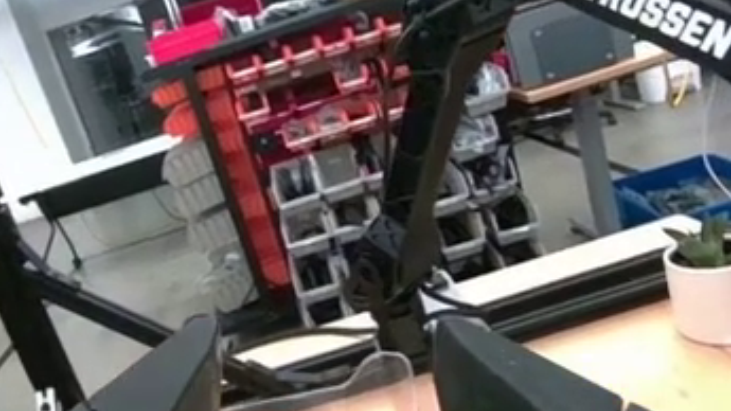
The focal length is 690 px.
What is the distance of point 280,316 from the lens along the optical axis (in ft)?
8.97

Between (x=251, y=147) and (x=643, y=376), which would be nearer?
(x=643, y=376)

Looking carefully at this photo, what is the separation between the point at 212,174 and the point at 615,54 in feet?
4.73

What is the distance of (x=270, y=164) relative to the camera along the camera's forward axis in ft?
8.17

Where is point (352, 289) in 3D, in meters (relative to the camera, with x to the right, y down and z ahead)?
(-0.016, 0.085, 0.698)

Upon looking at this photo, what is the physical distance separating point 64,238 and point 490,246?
324.4 cm

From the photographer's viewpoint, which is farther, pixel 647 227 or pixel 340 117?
pixel 340 117

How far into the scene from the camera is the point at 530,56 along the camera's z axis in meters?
2.28

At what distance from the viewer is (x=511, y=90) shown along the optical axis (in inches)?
90.20

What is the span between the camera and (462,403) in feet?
0.32

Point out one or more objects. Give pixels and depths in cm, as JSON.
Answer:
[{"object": "small white pot", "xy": [721, 274], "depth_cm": 62.0}]

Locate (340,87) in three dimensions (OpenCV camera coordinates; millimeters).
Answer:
(-91, -375, 2219)

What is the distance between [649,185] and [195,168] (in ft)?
5.88

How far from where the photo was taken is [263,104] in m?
2.33

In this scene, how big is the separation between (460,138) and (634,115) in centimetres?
231.6

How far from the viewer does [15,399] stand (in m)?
2.80

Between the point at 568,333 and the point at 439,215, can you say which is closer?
the point at 568,333

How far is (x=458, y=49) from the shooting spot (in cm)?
50.9
